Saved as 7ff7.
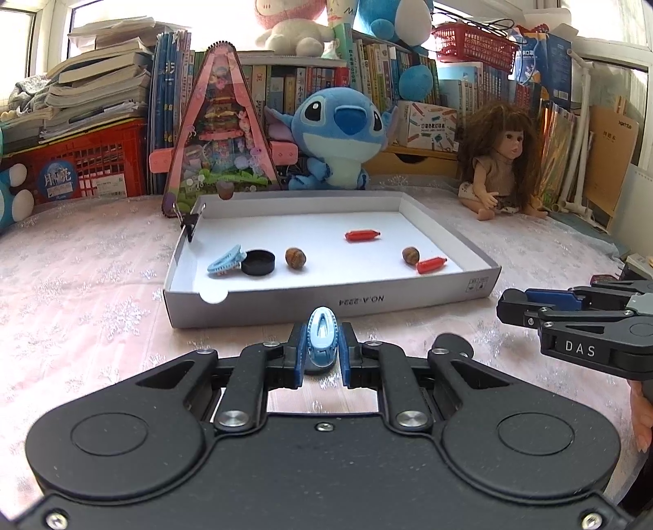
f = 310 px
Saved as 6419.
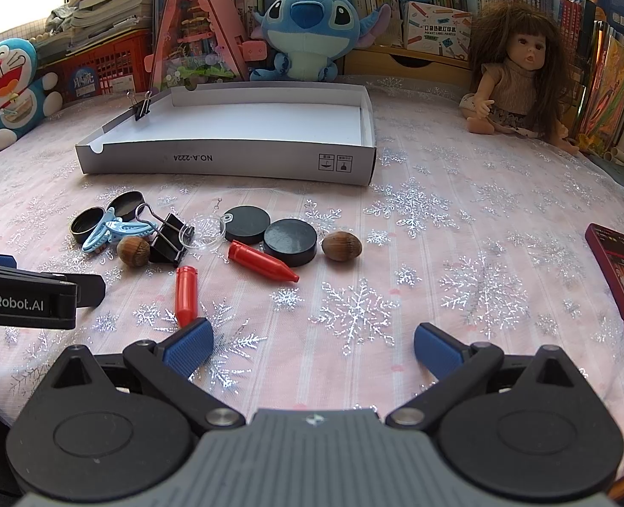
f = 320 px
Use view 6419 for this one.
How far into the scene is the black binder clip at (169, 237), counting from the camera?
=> That's 0.185 metres.
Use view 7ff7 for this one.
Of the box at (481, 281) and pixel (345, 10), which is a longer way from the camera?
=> Pixel (345, 10) sits farther back.
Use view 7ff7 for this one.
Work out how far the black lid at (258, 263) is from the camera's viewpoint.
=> That's 0.282 metres.
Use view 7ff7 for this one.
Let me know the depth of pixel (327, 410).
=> That's 0.164 metres.
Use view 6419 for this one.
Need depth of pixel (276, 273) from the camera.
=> The camera is 0.176 metres from pixel (276, 273).
